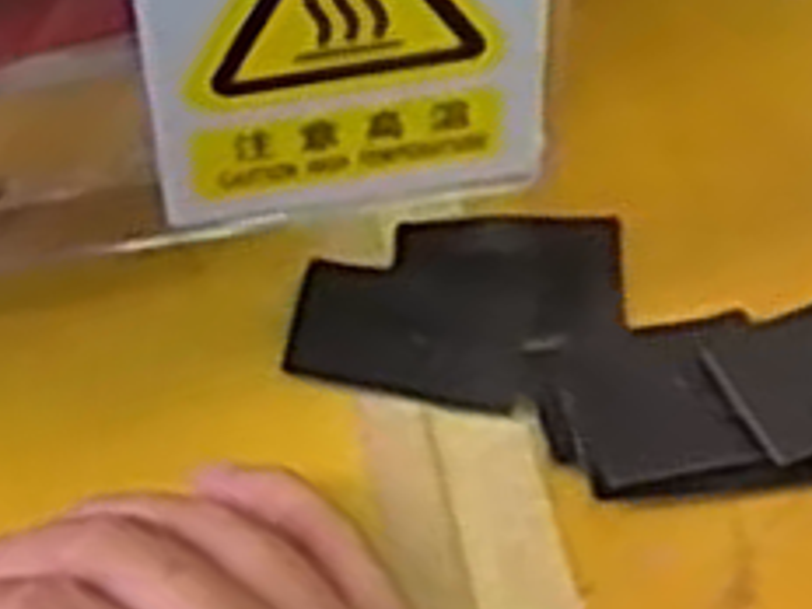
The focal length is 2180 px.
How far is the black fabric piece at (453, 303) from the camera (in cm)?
52.0
